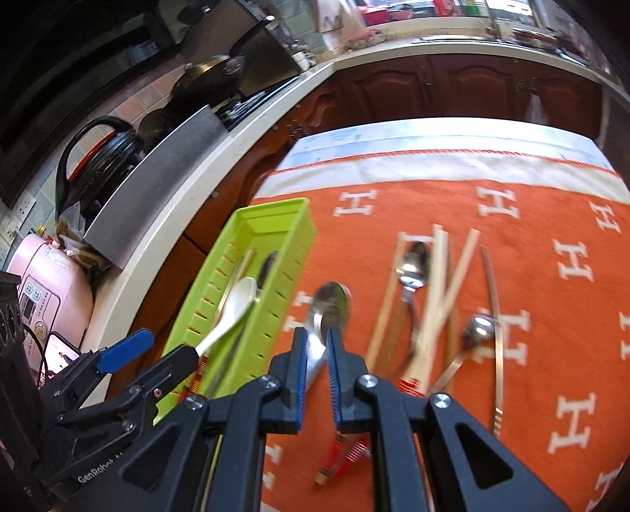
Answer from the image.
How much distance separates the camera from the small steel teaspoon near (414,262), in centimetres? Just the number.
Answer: 20.4
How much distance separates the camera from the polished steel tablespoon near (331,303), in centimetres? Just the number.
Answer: 21.6
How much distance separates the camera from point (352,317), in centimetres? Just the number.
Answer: 21.1
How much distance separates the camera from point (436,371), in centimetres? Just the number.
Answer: 15.4
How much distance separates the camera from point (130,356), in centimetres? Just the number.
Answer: 14.4
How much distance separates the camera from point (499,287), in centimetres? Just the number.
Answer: 16.2
